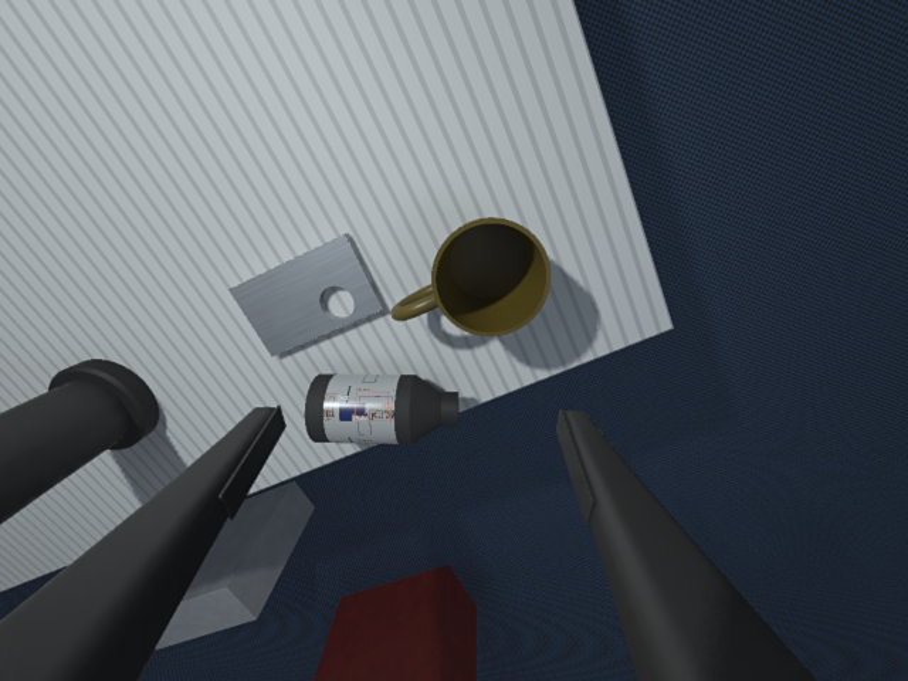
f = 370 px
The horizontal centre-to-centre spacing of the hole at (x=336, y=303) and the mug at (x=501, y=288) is 5 inches.
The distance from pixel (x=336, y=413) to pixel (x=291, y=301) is 4 inches.
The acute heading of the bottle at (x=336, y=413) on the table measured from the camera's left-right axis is 1°.
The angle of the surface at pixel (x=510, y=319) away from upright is 3°.
